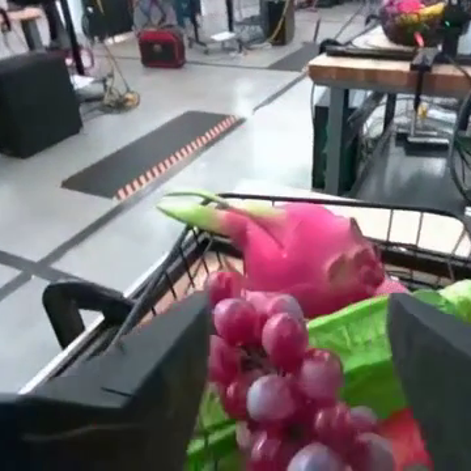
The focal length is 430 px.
> Would the basket near (428, 261) mostly fit inside a crop of the image's left half?
no
> To find the pink dragon fruit near (312, 261) in a copy of this photo flipped top-to-bottom, should you look on the right or left?
right
> After exchanging the two side halves of this picture, would the left half contain the pink dragon fruit near (312, 261)?
yes
